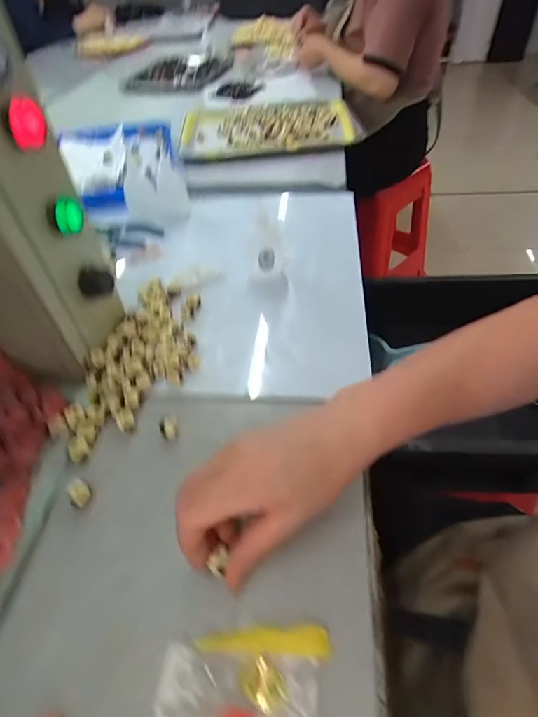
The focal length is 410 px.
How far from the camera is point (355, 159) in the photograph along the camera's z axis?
1148 mm

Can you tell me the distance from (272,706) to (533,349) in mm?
281

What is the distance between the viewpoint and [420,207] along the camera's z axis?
4.754 ft

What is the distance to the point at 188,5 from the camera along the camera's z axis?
2.102 metres

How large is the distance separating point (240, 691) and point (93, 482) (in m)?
0.175

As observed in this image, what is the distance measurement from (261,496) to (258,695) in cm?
10.8

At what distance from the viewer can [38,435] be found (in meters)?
0.337

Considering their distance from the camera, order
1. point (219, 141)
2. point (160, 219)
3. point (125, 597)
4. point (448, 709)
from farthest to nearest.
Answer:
point (219, 141) → point (160, 219) → point (448, 709) → point (125, 597)

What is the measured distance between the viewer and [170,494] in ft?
0.996

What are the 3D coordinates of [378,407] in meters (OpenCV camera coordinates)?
(0.074, 0.033, 0.276)

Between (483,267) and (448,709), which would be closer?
(448,709)

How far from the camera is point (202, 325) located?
44.4 cm

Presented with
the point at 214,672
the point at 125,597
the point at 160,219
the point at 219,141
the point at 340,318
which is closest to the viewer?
the point at 214,672

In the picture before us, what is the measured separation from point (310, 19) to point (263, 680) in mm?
1334

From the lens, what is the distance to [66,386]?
37.0cm

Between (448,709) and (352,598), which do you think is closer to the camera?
(352,598)

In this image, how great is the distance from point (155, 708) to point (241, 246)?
487mm

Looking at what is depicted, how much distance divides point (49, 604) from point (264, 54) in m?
1.461

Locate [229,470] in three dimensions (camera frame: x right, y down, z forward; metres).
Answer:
(-0.024, 0.068, 0.249)

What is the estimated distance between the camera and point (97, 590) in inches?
10.54

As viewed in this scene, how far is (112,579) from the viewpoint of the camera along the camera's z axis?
10.67 inches

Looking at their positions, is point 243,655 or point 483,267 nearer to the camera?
point 243,655

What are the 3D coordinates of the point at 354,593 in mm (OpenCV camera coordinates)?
(56, 155, 271)
